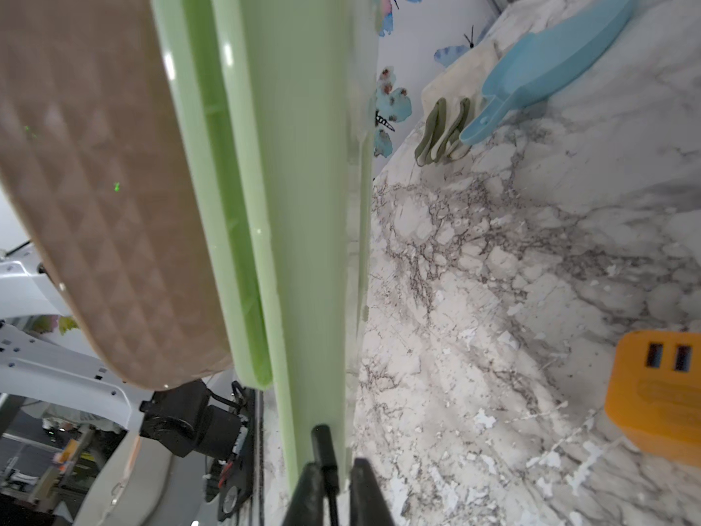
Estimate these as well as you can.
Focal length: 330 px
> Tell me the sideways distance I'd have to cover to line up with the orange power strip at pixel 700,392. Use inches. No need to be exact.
Right 6 in
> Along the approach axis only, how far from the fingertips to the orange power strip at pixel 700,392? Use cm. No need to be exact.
5 cm
